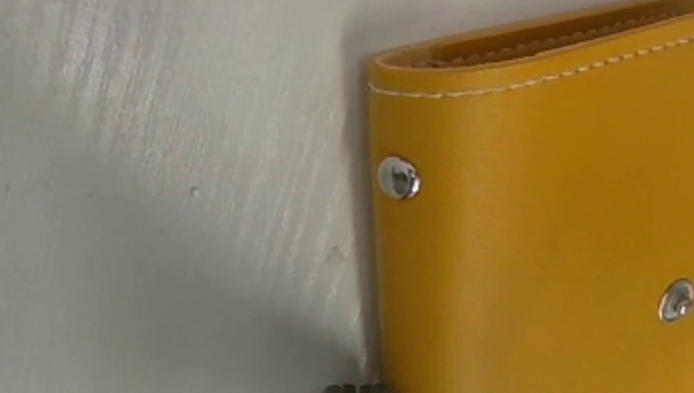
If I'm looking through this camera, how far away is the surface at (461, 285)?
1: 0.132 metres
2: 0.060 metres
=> 1
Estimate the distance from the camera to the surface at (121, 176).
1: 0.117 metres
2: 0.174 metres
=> 1
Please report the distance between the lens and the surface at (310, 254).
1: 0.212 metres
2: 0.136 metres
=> 2
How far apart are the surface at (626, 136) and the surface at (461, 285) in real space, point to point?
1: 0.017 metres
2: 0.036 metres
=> 2
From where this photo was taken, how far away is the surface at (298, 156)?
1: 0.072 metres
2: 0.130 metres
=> 2
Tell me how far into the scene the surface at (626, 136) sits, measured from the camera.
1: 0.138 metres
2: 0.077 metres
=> 1
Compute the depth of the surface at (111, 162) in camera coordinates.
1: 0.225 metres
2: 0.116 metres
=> 2
